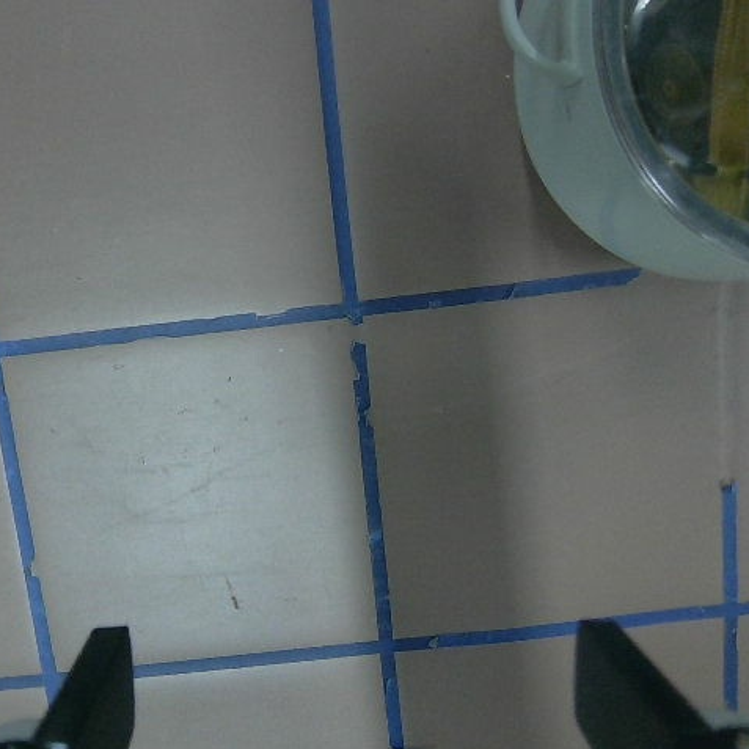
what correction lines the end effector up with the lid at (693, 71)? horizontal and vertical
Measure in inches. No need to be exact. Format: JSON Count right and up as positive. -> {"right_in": 8, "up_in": 8}
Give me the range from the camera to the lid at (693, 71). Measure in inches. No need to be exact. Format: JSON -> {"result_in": 16}
